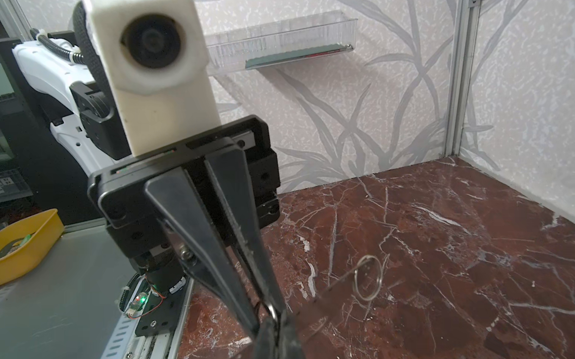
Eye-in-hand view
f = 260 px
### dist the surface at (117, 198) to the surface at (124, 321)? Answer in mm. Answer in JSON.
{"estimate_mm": 465}

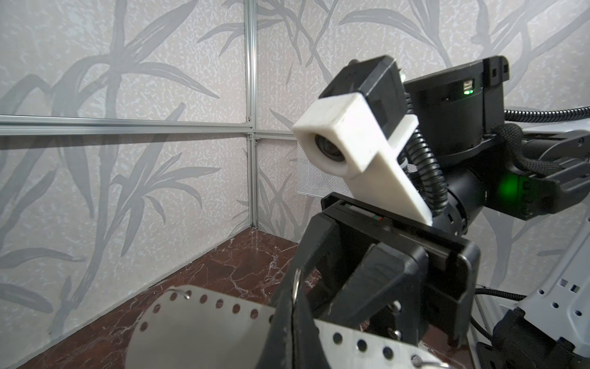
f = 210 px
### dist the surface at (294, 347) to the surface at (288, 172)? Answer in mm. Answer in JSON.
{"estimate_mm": 763}

